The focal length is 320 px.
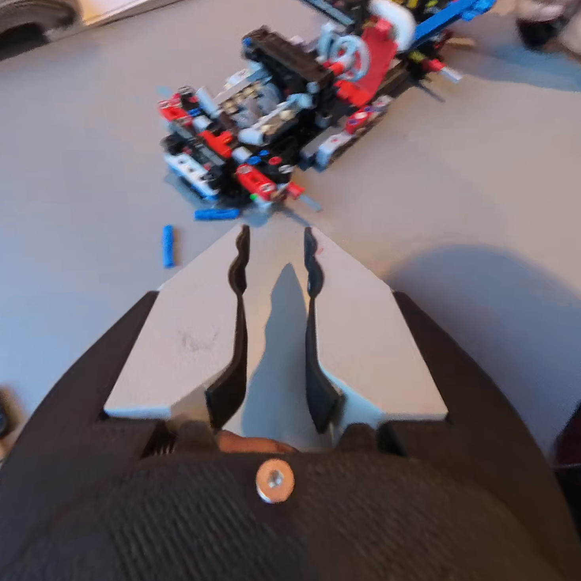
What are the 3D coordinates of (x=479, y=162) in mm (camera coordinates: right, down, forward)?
(132, -91, 220)

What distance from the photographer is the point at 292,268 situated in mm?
178

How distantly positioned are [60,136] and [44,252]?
0.082 meters

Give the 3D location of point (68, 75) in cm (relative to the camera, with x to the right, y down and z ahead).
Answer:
(-15.5, -15.1, 20.1)

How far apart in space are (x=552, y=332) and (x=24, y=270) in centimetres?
28.6

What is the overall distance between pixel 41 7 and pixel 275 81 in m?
0.172

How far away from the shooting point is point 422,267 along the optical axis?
0.619ft

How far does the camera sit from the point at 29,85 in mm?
195

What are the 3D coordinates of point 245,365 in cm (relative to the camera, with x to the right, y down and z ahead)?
(-1.2, 1.8, 8.3)

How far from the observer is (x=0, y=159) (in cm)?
17.6

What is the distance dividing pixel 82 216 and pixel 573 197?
1.030ft

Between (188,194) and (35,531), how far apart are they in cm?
16.6

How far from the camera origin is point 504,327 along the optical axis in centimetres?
18.3

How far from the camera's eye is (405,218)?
198mm

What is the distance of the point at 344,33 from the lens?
0.174m

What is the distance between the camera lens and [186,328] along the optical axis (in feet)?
0.271

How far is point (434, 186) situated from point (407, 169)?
0.021 metres

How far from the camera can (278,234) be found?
18.4 centimetres
